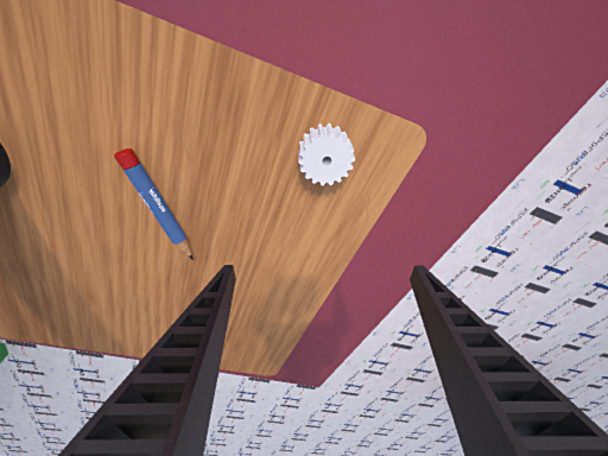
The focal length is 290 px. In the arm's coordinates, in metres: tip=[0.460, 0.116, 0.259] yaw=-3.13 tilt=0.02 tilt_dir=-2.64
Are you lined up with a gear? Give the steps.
Gear: at (322, 149)
Going straight down, the gripper lands at: (307, 127)
Error right in the image ≈ 0.011 m
Error up in the image ≈ -0.009 m
Image right, in the arm's axes = (cos(yaw), sin(yaw)) = (cos(-3.13), sin(-3.13)) = (-1.000, -0.012)
Image up, in the arm's axes = (-sin(yaw), cos(yaw)) = (0.012, -1.000)
Move = error right × image right + error up × image up = 0.011 × (-1.000, -0.012) + (-0.009) × (0.012, -1.000) = (-0.011, 0.009) m
Goal = tip + move = (0.460, 0.116) + (-0.011, 0.009) = (0.449, 0.125) m
Distance to move = √((-0.011)² + 0.009²) = 0.014 m
Lined up (within 0.02 m)? 0.014 < 0.02, so yes
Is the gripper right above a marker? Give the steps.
Marker: at (152, 198)
Going straight down, the gripper lands at: (307, 127)
Error right in the image ≈ -0.148 m
Error up in the image ≈ -0.062 m
Image right, in the arm's axes = (cos(yaw), sin(yaw)) = (cos(-3.13), sin(-3.13)) = (-1.000, -0.012)
Image up, in the arm's axes = (-sin(yaw), cos(yaw)) = (0.012, -1.000)
Move = error right × image right + error up × image up = -0.148 × (-1.000, -0.012) + (-0.062) × (0.012, -1.000) = (0.147, 0.064) m
Goal = tip + move = (0.460, 0.116) + (0.147, 0.064) = (0.607, 0.180) m
Distance to move = √(0.147² + 0.064²) = 0.160 m
Lined up (within 0.02 m)? 0.160 ≥ 0.02, so no
